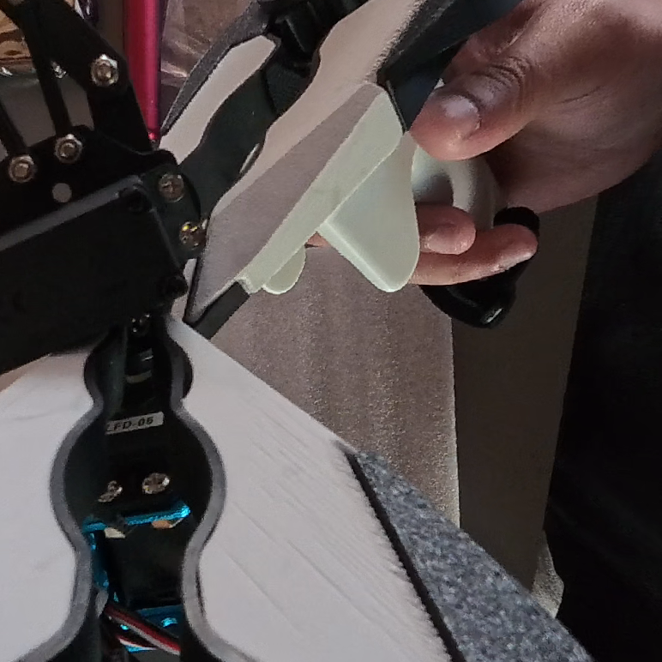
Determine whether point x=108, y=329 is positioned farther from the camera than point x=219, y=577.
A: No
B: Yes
B: Yes
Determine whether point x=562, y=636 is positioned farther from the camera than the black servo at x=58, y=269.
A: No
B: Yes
A: No
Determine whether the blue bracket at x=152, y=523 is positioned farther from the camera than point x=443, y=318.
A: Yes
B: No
B: No
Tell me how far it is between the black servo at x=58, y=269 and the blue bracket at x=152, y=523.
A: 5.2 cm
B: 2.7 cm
A: 5.2 cm
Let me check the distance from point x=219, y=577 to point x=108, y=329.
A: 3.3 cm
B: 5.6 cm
B: 5.6 cm
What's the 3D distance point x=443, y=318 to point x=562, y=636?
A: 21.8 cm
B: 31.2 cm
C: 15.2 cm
B: 31.2 cm
